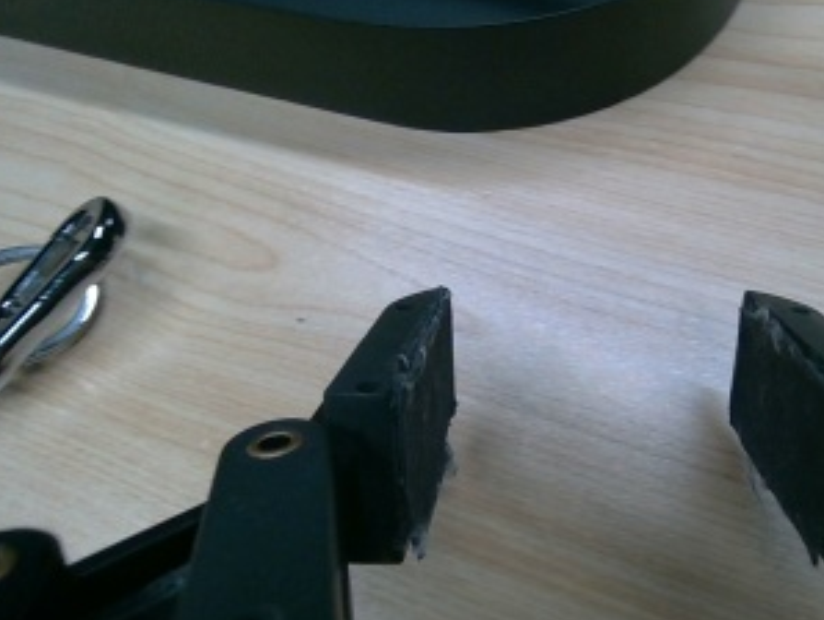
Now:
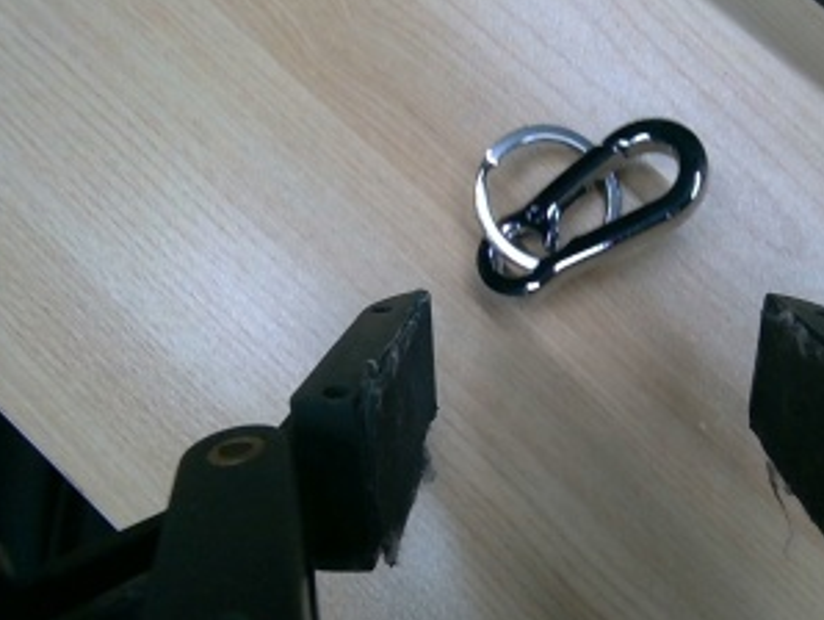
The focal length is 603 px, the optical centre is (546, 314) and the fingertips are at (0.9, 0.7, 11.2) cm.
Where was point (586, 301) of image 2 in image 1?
[68, 376]
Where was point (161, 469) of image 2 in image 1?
out of view
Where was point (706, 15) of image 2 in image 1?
[169, 132]
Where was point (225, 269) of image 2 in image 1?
out of view
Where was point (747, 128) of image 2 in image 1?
[211, 192]
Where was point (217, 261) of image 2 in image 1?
out of view
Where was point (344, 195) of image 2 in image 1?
out of view
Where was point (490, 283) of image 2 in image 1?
out of view
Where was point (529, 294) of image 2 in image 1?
out of view
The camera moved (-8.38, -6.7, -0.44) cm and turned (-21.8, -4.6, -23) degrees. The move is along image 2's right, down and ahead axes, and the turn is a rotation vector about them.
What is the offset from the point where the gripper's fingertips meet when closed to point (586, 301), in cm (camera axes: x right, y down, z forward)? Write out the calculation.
Match in image 1: (68, 376)
Lens distortion: small
Corrected for the turn = (68, 376) rotated by (21.8, 4.6, 23) degrees = (162, -43)
Parallax in x = 162 − 586 = -424 px
Pixels from centre = 162 − 546 = -384 px
Depth = (focal length × move right − pixels from centre × move ahead) ÷ parallax = (603 × (-8.38) − (-384) × (-0.44)) ÷ (-424) = (-5053.14 − 168.96) ÷ (-424) = -5222.1 ÷ (-424) = 12.3 cm
Right of the camera = (x − centre x) × depth ÷ focal length = (586 − 546) × 12.3 ÷ 603 = 0.8 cm
Down from the camera = (y − centre y) × depth ÷ focal length = (301 − 314) × 12.3 ÷ 603 = -0.3 cm
Offset = (right, down, depth) − fingertips = (0.8, -0.3, 12.3) − (0.9, 0.7, 11.2) = (-0.1, -1.0, 1.1) cm
Is that point where the fingertips would close? maybe
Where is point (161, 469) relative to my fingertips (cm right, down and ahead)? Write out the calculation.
Match in image 1: out of view, so can't triangulate
Estimated depth ≈ 12.1 cm
Right of the camera = (x − centre x) × depth ÷ focal length = (161 − 546) × 12.1 ÷ 603 = -7.7 cm
Down from the camera = (y − centre y) × depth ÷ focal length = (469 − 314) × 12.1 ÷ 603 = 3.1 cm
Offset = (right, down, depth) − fingertips = (-7.7, 3.1, 12.1) − (0.9, 0.7, 11.2) = (-8.6, 2.4, 0.9) cm
Is that point where the fingertips would close? no
